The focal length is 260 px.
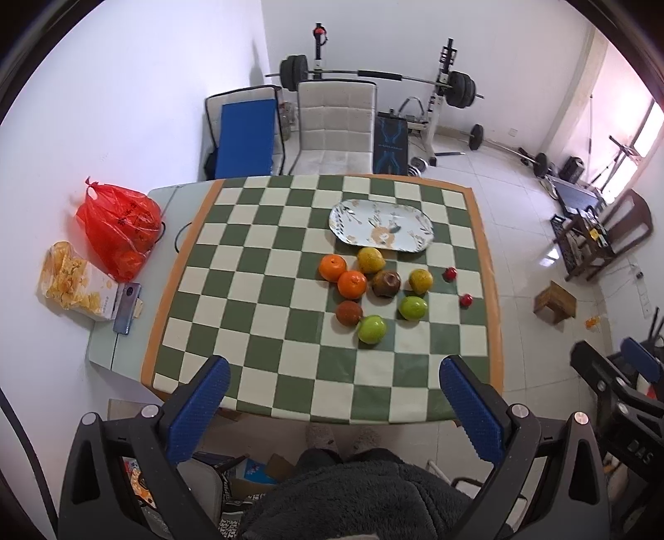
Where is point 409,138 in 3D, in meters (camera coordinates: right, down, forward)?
(0.737, -1.380, 2.102)

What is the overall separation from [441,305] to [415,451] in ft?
2.885

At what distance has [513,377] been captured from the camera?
1.123 m

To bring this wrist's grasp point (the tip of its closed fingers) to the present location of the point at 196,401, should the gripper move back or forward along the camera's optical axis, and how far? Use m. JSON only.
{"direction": "back", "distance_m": 0.048}

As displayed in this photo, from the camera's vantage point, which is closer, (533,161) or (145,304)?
(145,304)

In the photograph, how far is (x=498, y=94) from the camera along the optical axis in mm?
1537

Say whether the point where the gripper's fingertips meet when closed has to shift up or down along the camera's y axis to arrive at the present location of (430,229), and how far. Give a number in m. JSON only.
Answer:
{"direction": "up", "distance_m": 0.175}

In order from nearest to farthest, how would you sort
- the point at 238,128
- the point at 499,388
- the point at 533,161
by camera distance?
the point at 499,388, the point at 238,128, the point at 533,161

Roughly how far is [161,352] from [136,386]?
326 millimetres

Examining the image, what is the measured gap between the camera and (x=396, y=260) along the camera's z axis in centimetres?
62.6

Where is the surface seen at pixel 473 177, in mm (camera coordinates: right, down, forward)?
(1223, -914, 1852)

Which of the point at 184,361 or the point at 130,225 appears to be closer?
the point at 184,361

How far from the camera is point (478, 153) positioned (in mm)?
2037

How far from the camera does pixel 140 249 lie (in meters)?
0.604

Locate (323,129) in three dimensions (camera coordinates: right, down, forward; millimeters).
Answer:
(-55, -815, 1194)

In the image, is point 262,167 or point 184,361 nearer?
point 184,361

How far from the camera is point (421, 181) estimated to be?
0.761m

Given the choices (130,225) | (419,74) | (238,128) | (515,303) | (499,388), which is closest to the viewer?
(499,388)

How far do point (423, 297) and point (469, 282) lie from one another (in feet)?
0.474

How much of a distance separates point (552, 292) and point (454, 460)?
1116 mm

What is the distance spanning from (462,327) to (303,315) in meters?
0.377

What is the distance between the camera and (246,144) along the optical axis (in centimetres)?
108.8

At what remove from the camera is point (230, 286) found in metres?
0.599

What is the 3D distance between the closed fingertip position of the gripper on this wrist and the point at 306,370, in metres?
0.415

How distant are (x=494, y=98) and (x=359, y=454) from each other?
2.929 m

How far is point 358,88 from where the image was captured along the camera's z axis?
0.981 metres

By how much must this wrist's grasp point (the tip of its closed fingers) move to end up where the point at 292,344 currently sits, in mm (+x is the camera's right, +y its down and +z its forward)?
(-89, 102, 407)
